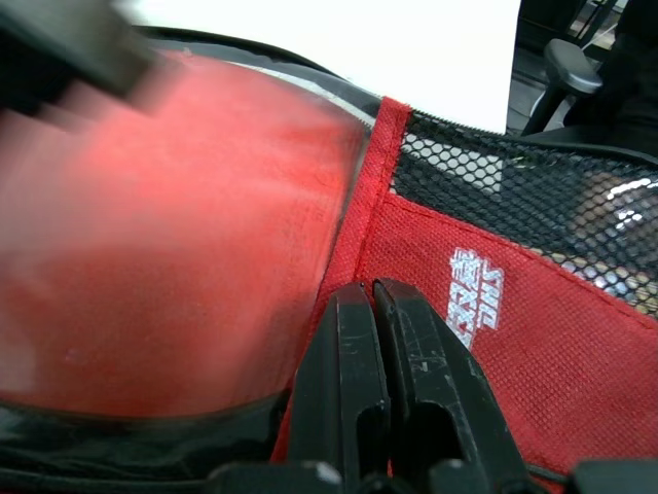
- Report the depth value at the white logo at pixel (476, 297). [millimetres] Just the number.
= 113
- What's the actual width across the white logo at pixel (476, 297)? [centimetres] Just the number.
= 1.5
